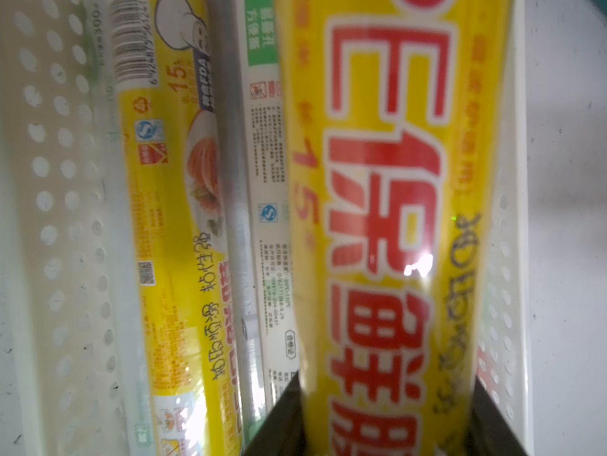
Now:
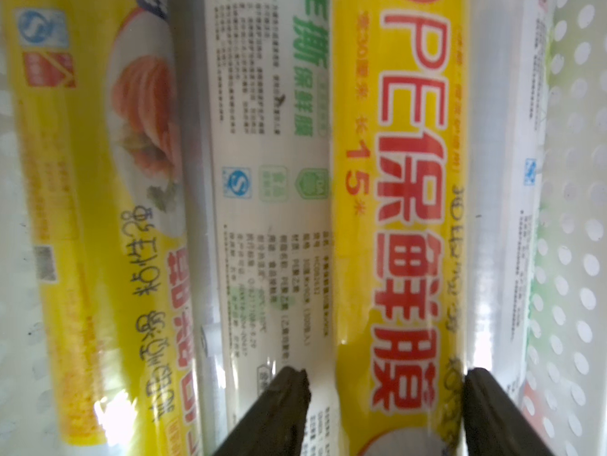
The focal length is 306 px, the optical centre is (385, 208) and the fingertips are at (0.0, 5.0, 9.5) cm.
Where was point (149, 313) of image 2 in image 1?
[209, 304]
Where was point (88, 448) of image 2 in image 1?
[173, 397]
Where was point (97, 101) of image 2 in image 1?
[179, 169]
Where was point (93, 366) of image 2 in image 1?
[176, 339]
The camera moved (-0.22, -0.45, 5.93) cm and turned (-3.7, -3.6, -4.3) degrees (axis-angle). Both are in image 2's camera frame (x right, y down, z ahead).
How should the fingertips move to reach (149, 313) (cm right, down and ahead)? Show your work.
In image 1: (209, 304)
Lens distortion: small
Without the rotation = (209, 304) rotated by (3.7, 3.6, 4.3) degrees = (231, 268)
Parallax in x = 231 - 149 = 82 px
Pixels from centre = 231 - 385 = -154 px
Depth = (focal length * move right - pixels from centre * move ahead) / parallax = (306 * (-0.22) - (-154) * 5.93) / 82 = (-67.32 - (-913.22)) / 82 = 845.9 / 82 = 10.3 cm
Right of the camera ~ -7.9 cm
Down from the camera ~ 3.3 cm
From the fingertips = (right, down, depth) - fingertips = (-7.9, 3.3, 10.3) - (0.0, 5.0, 9.5) = (-7.9, -1.7, 0.8) cm
Would closing now pinch that exact spot? no
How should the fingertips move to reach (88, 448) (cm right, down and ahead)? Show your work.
In image 1: (173, 397)
Lens distortion: small
Without the rotation = (173, 397) rotated by (3.7, 3.6, 4.3) degrees = (195, 350)
Parallax in x = 195 - 88 = 107 px
Pixels from centre = 195 - 385 = -190 px
Depth = (focal length * move right - pixels from centre * move ahead) / parallax = (306 * (-0.22) - (-190) * 5.93) / 107 = (-67.32 - (-1126.7)) / 107 = 1059.38 / 107 = 9.9 cm
Right of the camera ~ -9.6 cm
Down from the camera ~ 7.3 cm
From the fingertips = (right, down, depth) - fingertips = (-9.6, 7.3, 9.9) - (0.0, 5.0, 9.5) = (-9.6, 2.3, 0.4) cm
Would closing now pinch that exact spot? no
